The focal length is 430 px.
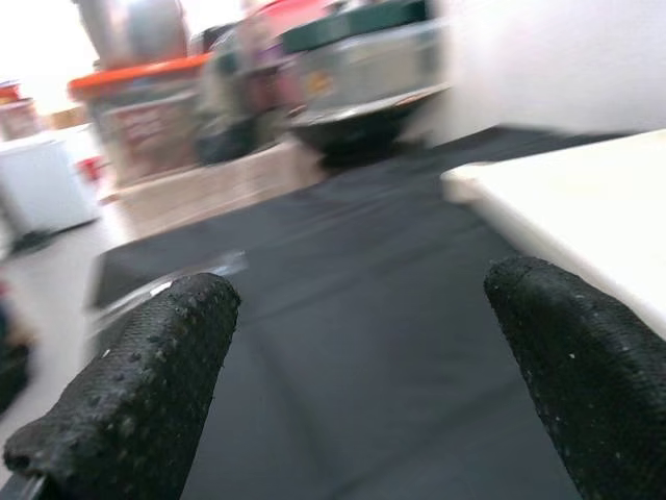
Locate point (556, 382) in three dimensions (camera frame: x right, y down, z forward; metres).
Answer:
(0.040, 0.024, 0.076)

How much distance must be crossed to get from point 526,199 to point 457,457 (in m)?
0.299

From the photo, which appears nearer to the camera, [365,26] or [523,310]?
[523,310]

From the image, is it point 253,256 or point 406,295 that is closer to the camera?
point 406,295

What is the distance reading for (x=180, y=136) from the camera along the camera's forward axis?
1.071 meters

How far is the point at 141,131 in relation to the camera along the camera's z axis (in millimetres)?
1031

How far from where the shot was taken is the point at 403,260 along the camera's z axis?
0.422 m

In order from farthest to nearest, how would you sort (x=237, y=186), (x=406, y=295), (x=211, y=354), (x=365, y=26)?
(x=237, y=186)
(x=365, y=26)
(x=406, y=295)
(x=211, y=354)

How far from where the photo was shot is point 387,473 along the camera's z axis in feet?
0.732

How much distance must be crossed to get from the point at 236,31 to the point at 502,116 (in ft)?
2.297

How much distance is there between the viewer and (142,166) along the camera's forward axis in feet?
3.460

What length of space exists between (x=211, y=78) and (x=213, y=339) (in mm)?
1109

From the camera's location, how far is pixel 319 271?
1.430 feet

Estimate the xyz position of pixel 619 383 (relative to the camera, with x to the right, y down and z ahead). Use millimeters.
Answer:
(42, 19, 62)

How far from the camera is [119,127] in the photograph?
100.9 centimetres

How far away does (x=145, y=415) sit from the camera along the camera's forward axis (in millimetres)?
61

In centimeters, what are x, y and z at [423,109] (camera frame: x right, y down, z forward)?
(19.4, -31.7, 94.1)

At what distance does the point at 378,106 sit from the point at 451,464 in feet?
2.439

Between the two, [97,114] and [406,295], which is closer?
[406,295]

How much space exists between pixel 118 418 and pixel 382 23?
93.3 cm

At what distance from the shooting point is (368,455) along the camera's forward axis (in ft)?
0.770

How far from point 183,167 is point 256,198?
0.202m

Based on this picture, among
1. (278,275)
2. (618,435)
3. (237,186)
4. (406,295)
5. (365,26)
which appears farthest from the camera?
(237,186)
